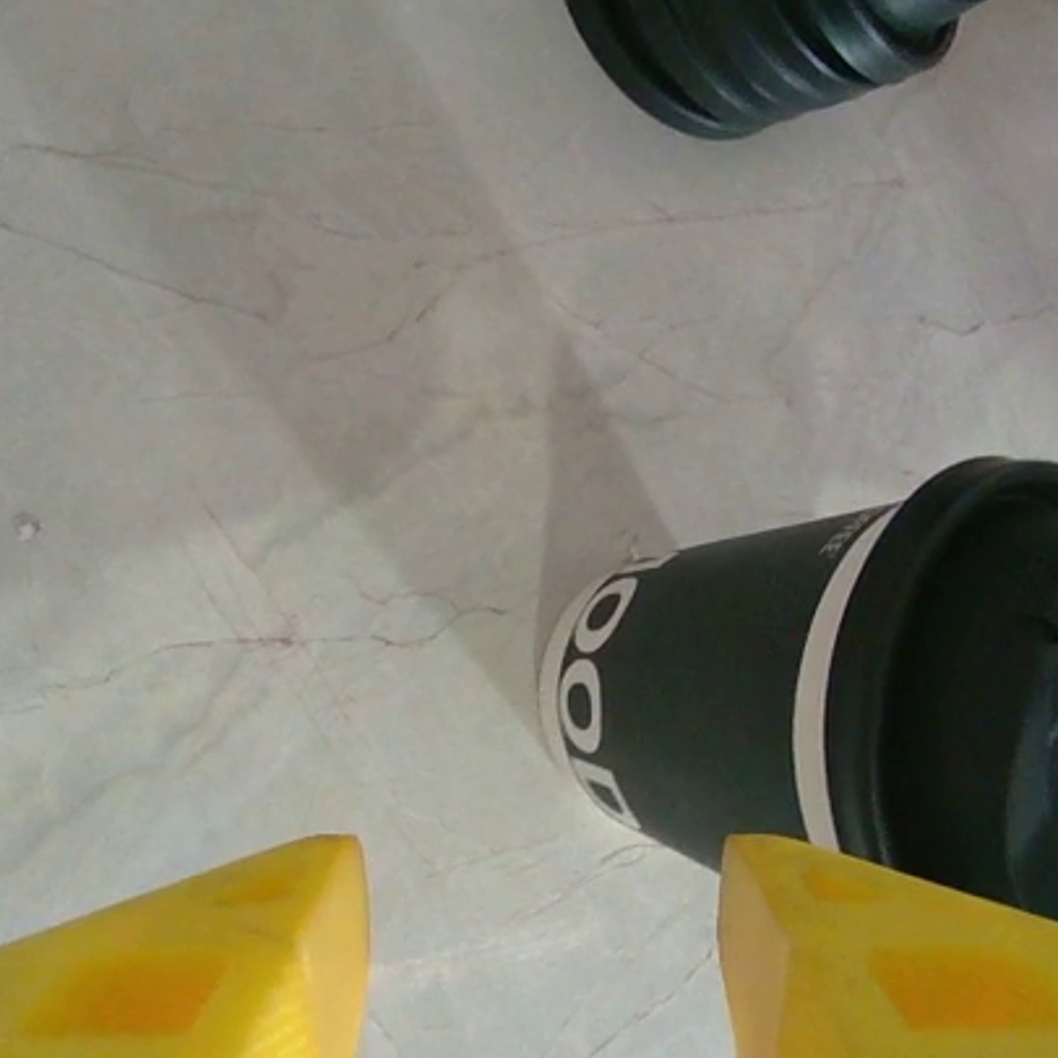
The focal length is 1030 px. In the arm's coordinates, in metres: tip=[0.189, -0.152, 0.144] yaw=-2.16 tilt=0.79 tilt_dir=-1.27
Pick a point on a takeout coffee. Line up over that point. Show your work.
Takeout coffee: pixel (902, 710)
Where the gripper would land: (189, 756)
Offset right in the picture ≈ 0.070 m
Offset up in the picture ≈ 0.012 m
Picture right, in the arm's axes = (cos(yaw), sin(yaw)) = (cos(-2.16), sin(-2.16)) = (-0.556, -0.831)
Picture up, in the arm's axes = (-sin(yaw), cos(yaw)) = (0.831, -0.556)
Move = offset right * picture right + offset up * picture up = 0.070 * (-0.556, -0.831) + 0.012 * (0.831, -0.556) = (-0.029, -0.065) m
New position = tip + move = (0.189, -0.152) + (-0.029, -0.065) = (0.160, -0.217) m
Distance to move = sqrt((-0.029)^2 + (-0.065)^2) = 0.071 m
Lined up already (within 0.02 m)? 0.071 >= 0.02, so no
